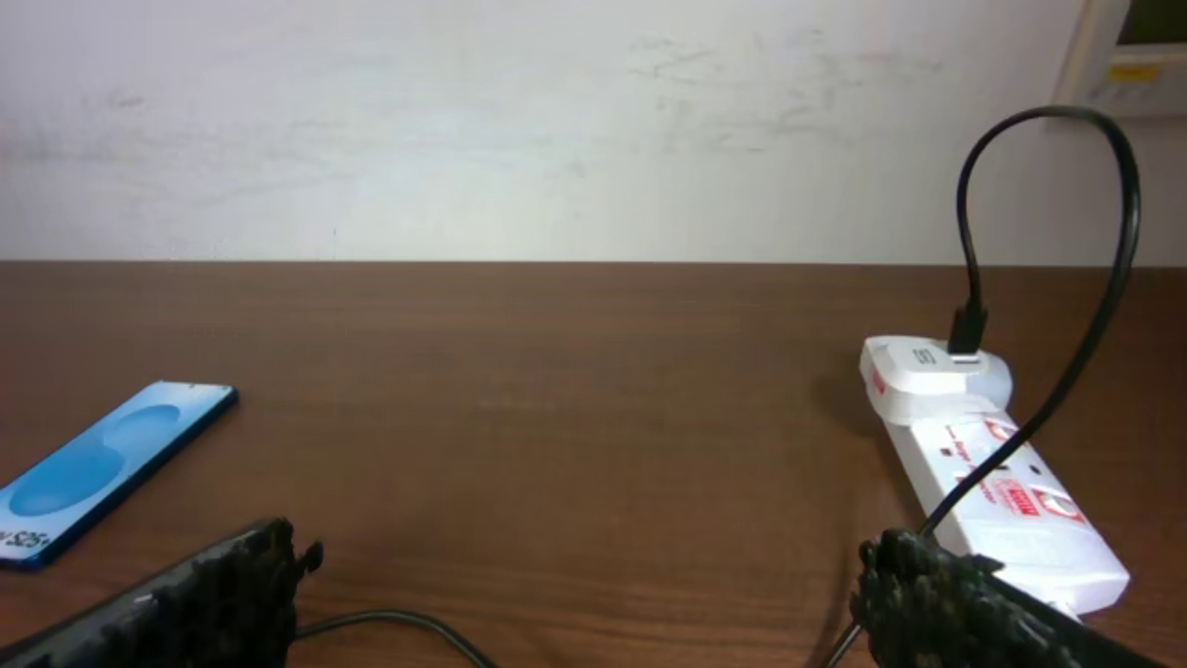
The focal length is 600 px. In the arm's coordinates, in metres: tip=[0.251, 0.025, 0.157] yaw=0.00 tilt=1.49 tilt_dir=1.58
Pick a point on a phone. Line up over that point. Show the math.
Phone: at (84, 479)
Where the gripper would land: below the picture
Offset right in the picture: about -0.310 m
Offset up in the picture: about 0.199 m
Picture right, in the arm's axes = (cos(yaw), sin(yaw)) = (cos(0.00), sin(0.00)) = (1.000, 0.000)
Picture up, in the arm's axes = (-sin(yaw), cos(yaw)) = (0.000, 1.000)
Move = offset right * picture right + offset up * picture up = -0.310 * (1.000, 0.000) + 0.199 * (0.000, 1.000) = (-0.310, 0.199) m
Target = tip + move = (0.251, 0.025) + (-0.310, 0.199) = (-0.059, 0.224) m
Length of the move = sqrt((-0.310)^2 + 0.199^2) = 0.368 m
Lined up to begin with (within 0.02 m)? 0.368 >= 0.02, so no
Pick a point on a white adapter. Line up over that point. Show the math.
White adapter: at (937, 392)
Where the gripper would land: below the picture
Offset right in the picture: about 0.188 m
Offset up in the picture: about 0.211 m
Picture right, in the arm's axes = (cos(yaw), sin(yaw)) = (cos(0.00), sin(0.00)) = (1.000, 0.000)
Picture up, in the arm's axes = (-sin(yaw), cos(yaw)) = (0.000, 1.000)
Move = offset right * picture right + offset up * picture up = 0.188 * (1.000, 0.000) + 0.211 * (0.000, 1.000) = (0.188, 0.211) m
Target = tip + move = (0.251, 0.025) + (0.188, 0.211) = (0.439, 0.236) m
Length of the move = sqrt(0.188^2 + 0.211^2) = 0.283 m
Lined up to begin with (within 0.02 m)? 0.283 >= 0.02, so no
